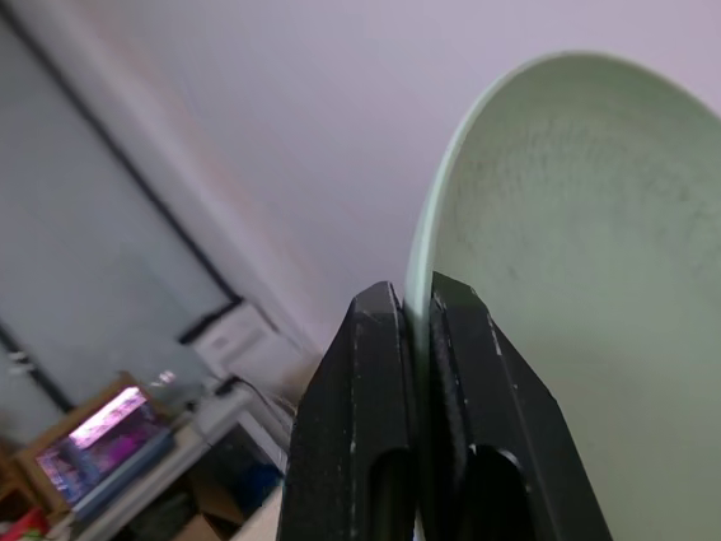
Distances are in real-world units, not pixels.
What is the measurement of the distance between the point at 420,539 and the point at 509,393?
0.026 m

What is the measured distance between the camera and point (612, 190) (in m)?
0.161

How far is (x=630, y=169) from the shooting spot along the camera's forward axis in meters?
0.164

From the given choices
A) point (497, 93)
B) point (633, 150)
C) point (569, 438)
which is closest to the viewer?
point (569, 438)

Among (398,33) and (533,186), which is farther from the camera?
(398,33)

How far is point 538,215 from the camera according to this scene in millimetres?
139

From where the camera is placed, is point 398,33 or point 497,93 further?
point 398,33

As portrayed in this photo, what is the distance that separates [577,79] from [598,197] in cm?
3.8

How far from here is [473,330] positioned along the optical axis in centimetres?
7.4

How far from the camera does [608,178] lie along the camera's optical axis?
159 mm

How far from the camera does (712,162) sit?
173mm

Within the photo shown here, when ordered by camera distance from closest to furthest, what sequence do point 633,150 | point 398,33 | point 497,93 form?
point 497,93
point 633,150
point 398,33

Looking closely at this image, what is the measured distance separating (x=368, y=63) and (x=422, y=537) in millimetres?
884

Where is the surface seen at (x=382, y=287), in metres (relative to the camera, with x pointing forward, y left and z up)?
(0.089, -0.004, -0.003)

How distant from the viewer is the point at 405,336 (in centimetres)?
7.5

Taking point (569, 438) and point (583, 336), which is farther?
point (583, 336)

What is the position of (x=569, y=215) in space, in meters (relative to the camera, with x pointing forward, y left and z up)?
(0.147, -0.061, 0.016)

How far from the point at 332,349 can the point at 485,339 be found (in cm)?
2.2

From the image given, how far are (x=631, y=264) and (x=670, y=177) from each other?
0.038m

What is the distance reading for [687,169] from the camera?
0.565ft

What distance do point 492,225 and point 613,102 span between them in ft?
0.214

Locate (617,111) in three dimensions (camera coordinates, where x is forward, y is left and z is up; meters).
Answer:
(0.155, -0.080, 0.050)

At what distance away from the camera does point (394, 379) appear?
0.067 meters
